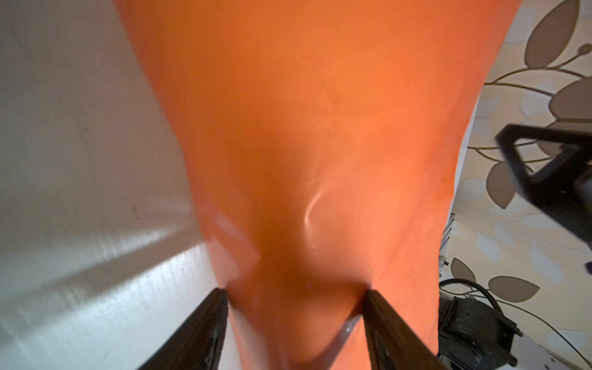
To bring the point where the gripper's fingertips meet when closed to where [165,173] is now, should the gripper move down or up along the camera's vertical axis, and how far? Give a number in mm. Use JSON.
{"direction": "up", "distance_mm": 56}

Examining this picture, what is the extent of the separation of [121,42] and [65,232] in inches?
2.78

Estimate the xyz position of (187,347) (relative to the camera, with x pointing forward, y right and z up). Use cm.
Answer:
(6.3, -3.3, -4.6)

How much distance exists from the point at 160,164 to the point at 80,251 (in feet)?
0.142

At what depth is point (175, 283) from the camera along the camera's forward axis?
0.111 m

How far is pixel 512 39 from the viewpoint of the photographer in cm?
44.0

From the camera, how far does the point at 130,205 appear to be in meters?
0.090

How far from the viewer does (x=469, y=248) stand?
0.604 metres

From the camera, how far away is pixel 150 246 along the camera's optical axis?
99mm

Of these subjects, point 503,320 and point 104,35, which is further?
point 503,320

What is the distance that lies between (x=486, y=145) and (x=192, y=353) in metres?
0.697

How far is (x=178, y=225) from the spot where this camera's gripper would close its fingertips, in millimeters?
68

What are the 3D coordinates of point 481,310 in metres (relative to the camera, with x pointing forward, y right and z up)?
(0.344, 0.312, -0.197)

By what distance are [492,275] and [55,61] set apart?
2.827 ft

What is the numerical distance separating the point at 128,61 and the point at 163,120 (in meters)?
0.022

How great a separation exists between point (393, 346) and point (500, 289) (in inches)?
30.53

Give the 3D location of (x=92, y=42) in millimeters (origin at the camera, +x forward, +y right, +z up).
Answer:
(71, -70, 46)

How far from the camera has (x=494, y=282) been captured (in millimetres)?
581

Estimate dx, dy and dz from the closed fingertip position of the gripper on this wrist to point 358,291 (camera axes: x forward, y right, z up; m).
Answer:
(0.006, 0.031, 0.003)

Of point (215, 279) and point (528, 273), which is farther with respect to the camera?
point (528, 273)

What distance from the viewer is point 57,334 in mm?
84

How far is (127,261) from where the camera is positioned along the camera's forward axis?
94mm

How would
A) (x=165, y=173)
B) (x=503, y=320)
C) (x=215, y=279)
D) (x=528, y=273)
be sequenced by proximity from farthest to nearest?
(x=528, y=273), (x=503, y=320), (x=215, y=279), (x=165, y=173)

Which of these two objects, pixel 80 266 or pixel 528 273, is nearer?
pixel 80 266

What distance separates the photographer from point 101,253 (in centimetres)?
8.7

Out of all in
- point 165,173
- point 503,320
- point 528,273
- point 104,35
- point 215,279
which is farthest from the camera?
point 528,273

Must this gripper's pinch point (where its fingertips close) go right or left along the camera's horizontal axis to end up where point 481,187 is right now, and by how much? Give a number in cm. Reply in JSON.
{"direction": "right", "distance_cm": 49.4}
